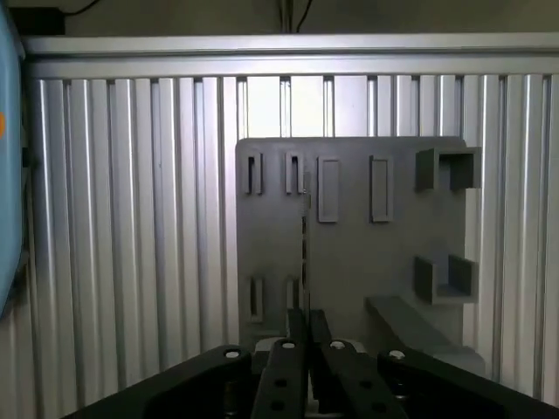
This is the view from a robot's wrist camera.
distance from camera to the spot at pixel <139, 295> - 12.6 inches
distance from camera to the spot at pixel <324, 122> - 12.4 inches
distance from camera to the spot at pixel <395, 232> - 12.2 inches
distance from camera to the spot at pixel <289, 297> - 12.2 inches
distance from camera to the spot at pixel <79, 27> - 45.0 inches
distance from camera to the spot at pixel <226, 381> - 3.8 inches
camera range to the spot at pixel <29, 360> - 12.7 inches
